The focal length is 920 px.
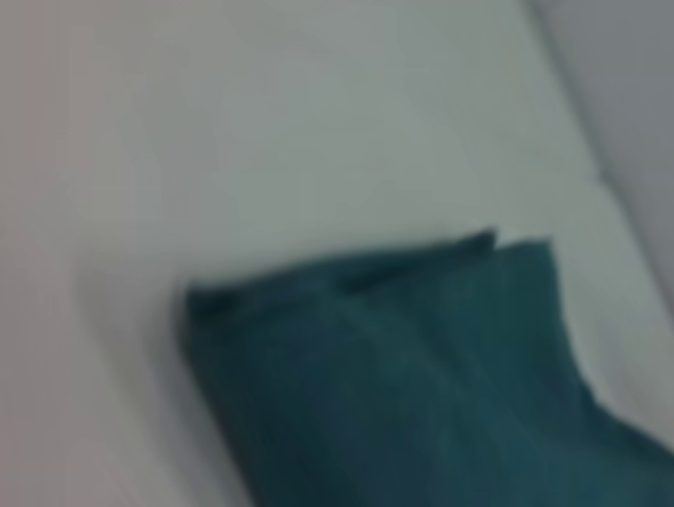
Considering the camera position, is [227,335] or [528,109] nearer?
[227,335]

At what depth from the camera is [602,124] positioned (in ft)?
2.84

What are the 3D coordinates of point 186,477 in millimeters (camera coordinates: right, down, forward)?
(-45, 68, 282)

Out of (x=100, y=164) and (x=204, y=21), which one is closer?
(x=100, y=164)

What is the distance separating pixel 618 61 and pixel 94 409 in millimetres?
715

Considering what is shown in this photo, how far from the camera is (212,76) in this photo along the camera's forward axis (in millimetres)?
403

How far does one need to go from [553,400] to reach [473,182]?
0.544 ft

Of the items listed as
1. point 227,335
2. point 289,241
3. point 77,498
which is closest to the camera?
point 77,498

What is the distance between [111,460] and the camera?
263 millimetres

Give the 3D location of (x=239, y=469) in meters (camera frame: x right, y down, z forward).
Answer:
(-0.031, 0.070, 0.301)

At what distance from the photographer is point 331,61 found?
508mm

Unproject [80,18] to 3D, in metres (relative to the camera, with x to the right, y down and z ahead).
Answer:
(-0.096, -0.088, 0.352)

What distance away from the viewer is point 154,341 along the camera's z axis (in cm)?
29.9

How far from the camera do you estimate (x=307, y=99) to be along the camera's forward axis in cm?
46.4

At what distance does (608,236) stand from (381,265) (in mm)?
397

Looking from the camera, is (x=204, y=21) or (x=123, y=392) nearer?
(x=123, y=392)

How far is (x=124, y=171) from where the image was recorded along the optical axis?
327mm

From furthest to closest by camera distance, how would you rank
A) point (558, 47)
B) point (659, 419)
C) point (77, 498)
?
1. point (558, 47)
2. point (659, 419)
3. point (77, 498)

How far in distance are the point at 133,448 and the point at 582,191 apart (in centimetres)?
57.9

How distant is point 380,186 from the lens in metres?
0.48

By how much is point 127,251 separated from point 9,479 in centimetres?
9.3

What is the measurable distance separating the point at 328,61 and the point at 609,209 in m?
0.41

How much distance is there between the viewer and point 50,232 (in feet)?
0.94
